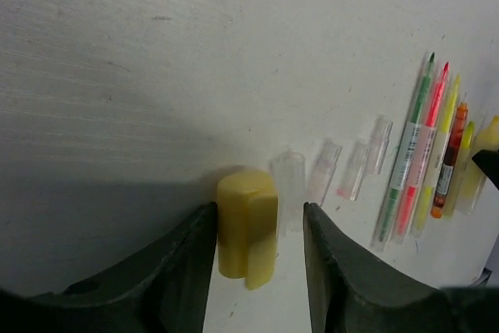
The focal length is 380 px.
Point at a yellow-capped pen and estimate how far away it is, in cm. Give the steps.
Position in the image: (438, 150)
Endpoints: (415, 236), (459, 75)
Size in the image = sqrt((459 - 415)^2 + (236 - 75)^2) = 167 px
Actual size ≈ 14.2 cm
Depth = focal length * actual size / size in the image = 380 * 14.2 / 167 = 32.3 cm
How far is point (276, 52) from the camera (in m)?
0.147
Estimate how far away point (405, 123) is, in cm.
25.2
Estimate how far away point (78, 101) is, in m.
0.102
